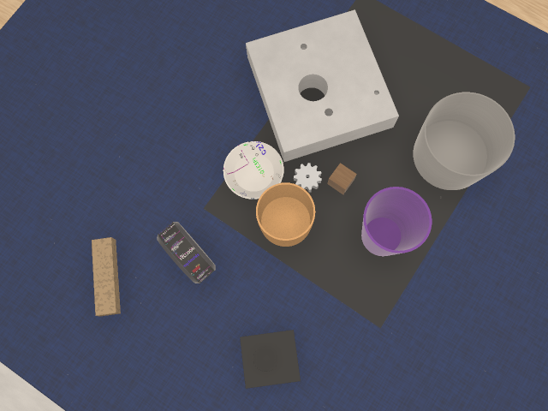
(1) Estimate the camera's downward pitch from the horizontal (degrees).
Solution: approximately 76°
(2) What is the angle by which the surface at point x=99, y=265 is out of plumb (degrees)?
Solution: approximately 90°
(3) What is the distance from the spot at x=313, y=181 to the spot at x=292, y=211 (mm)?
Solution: approximately 52 millimeters
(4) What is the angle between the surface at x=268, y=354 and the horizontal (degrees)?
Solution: approximately 0°
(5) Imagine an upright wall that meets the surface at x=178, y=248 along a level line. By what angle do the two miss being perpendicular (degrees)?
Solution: approximately 0°
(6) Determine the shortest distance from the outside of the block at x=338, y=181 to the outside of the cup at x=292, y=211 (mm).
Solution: approximately 43 millimeters
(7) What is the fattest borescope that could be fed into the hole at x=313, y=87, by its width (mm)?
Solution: approximately 42 millimeters
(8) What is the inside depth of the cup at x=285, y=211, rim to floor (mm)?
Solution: approximately 58 millimeters
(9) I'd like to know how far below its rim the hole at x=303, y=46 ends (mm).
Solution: approximately 11 millimeters
